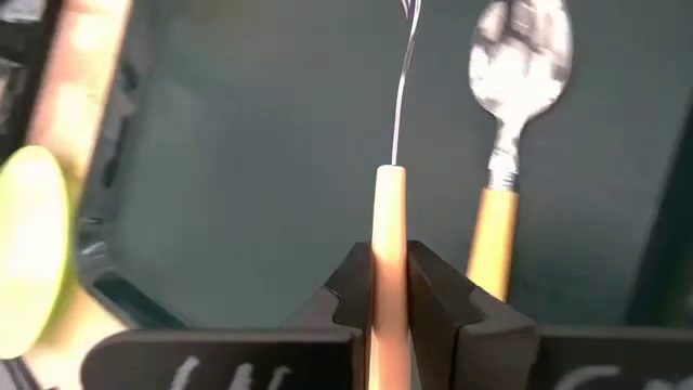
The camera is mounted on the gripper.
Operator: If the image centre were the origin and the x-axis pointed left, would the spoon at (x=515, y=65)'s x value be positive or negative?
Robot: negative
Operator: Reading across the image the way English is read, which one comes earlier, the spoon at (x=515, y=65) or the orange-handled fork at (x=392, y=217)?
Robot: the orange-handled fork
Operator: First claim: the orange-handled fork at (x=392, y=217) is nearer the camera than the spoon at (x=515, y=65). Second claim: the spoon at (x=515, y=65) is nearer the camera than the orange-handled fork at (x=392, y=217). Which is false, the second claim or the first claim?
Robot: the second claim
